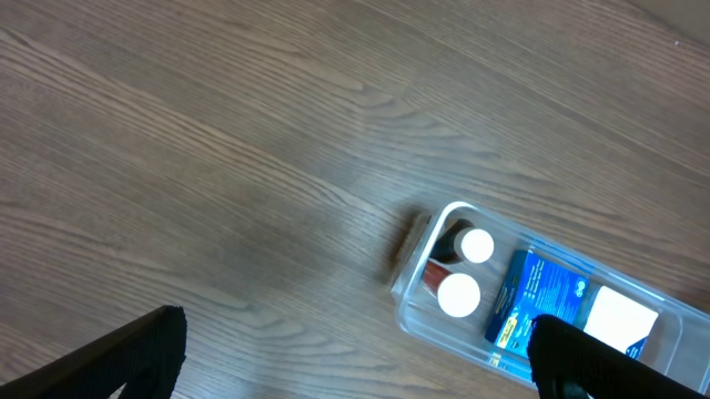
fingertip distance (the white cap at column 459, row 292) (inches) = 8
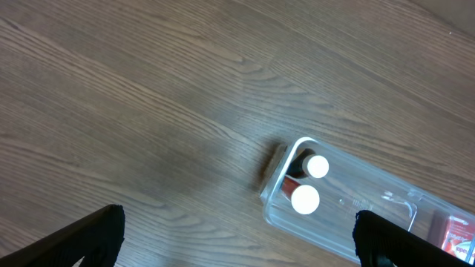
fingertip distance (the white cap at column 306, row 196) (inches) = 8
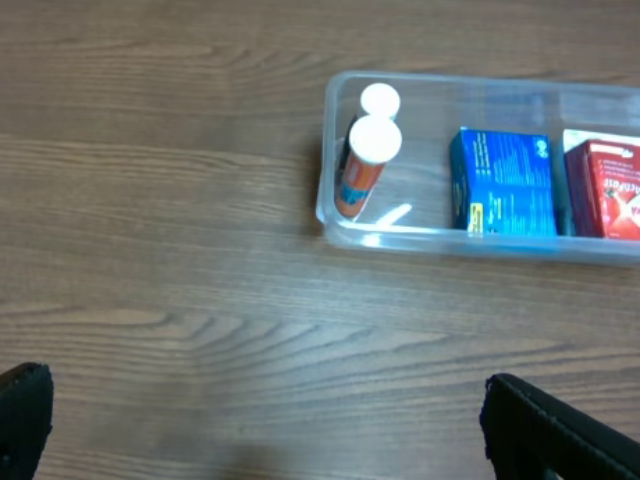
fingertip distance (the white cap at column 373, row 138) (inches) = 9
